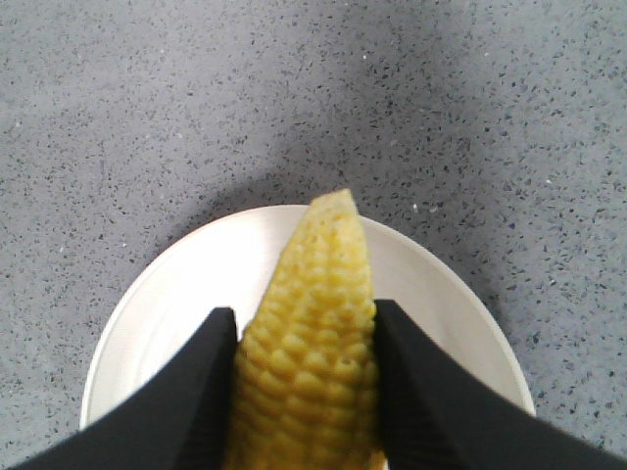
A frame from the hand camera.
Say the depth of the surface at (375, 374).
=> 104 millimeters
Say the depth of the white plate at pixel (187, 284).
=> 231 millimeters
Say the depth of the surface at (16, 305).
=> 272 millimeters
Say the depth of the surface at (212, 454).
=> 92 millimeters
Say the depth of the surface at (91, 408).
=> 224 millimeters
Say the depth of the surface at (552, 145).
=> 216 millimeters
